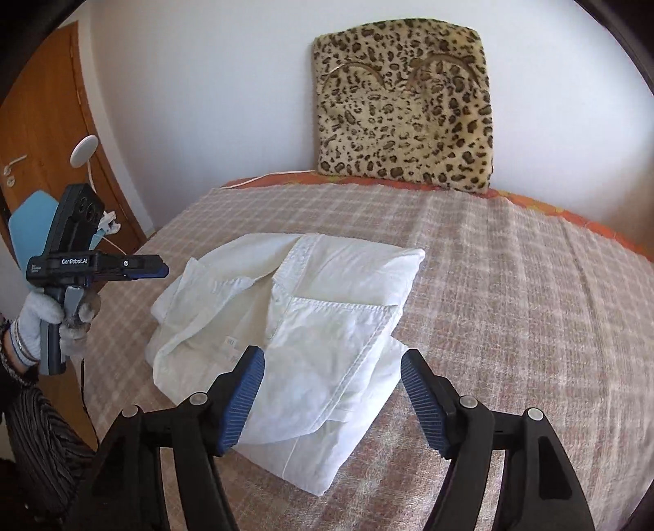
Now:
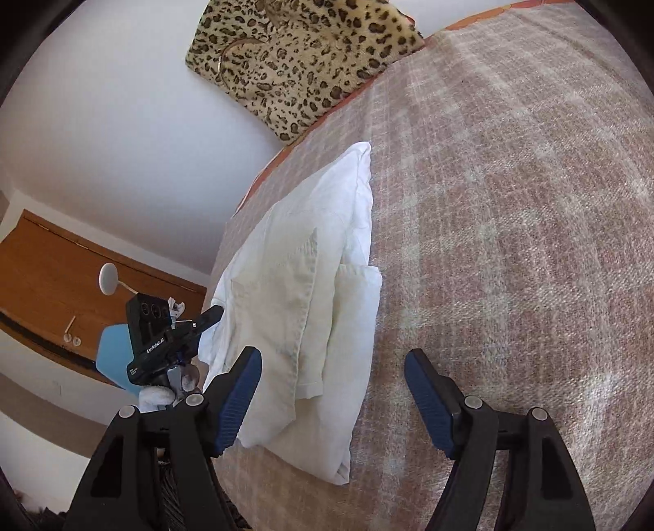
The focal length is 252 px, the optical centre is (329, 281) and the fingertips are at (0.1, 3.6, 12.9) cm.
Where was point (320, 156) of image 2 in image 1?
[359, 215]
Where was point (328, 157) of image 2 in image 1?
[366, 223]
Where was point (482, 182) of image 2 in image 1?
[482, 333]
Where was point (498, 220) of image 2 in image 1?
[482, 360]
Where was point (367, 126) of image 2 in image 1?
[416, 228]
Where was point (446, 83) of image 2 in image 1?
[489, 245]
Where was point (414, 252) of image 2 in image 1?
[423, 349]
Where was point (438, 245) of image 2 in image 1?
[442, 354]
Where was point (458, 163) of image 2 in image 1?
[473, 311]
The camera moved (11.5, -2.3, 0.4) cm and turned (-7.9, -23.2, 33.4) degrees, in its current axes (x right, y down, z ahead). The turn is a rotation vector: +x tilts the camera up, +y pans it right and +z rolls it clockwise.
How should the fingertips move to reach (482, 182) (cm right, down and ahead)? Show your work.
In image 1: (482, 333)
Lens distortion: too large to triangulate
Depth ≈ 12.6 cm
Right of the camera ≈ 9.5 cm
Down from the camera ≈ -6.1 cm
Offset = (right, down, depth) - fingertips = (9.5, -6.1, 12.6) - (0.1, 3.6, 12.9) = (9.4, -9.7, -0.3) cm
Between the fingers? no
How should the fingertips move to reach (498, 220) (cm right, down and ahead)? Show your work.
In image 1: (482, 360)
Lens distortion: too large to triangulate
Depth ≈ 11.2 cm
Right of the camera ≈ 9.3 cm
Down from the camera ≈ -3.3 cm
Offset = (right, down, depth) - fingertips = (9.3, -3.3, 11.2) - (0.1, 3.6, 12.9) = (9.2, -6.9, -1.7) cm
Between the fingers? no
